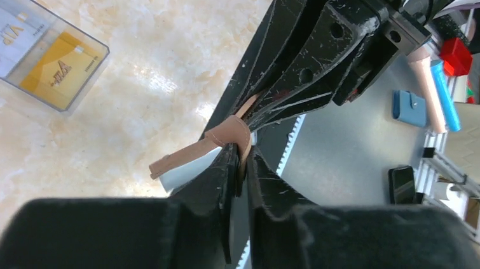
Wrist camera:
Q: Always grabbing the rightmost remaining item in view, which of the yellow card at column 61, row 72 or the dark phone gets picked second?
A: the yellow card
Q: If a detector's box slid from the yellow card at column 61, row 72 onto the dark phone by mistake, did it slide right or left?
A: right
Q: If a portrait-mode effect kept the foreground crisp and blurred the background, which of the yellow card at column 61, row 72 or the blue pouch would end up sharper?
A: the yellow card
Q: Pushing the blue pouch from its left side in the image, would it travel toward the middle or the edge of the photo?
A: the edge
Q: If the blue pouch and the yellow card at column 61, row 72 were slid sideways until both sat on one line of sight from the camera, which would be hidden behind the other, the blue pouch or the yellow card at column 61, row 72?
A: the blue pouch
